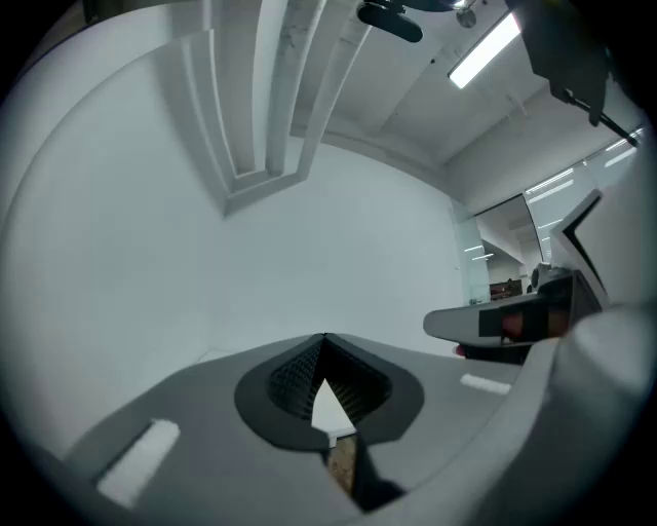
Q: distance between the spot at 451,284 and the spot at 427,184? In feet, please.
about 4.3 ft

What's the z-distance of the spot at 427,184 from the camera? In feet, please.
about 5.7 ft

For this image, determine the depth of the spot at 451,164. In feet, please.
about 7.6 ft

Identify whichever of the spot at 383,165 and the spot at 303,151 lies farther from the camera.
the spot at 383,165

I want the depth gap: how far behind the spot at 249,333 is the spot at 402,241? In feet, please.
about 1.7 ft

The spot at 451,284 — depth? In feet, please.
about 4.7 ft

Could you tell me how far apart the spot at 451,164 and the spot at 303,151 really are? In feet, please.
about 10.5 ft

